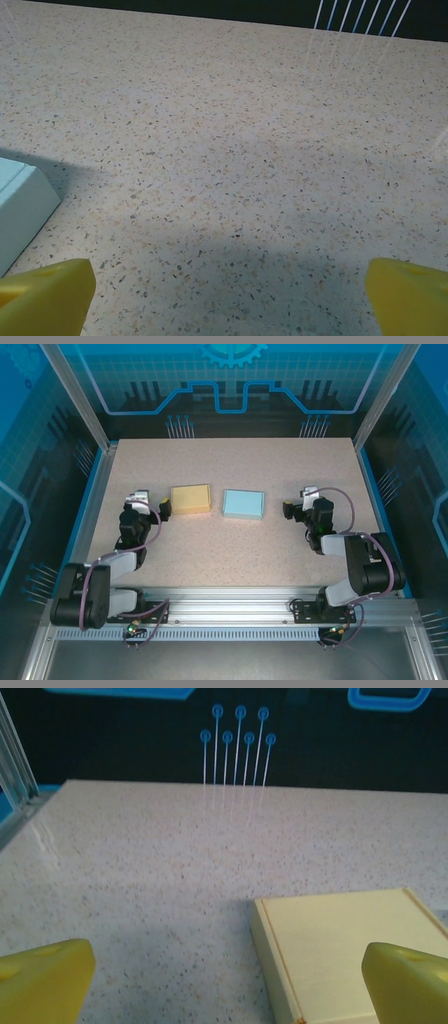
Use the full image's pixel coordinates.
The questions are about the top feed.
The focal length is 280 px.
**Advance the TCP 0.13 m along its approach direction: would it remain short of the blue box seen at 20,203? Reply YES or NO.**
NO

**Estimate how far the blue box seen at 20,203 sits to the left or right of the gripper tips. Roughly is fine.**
12 cm to the left, more or less.

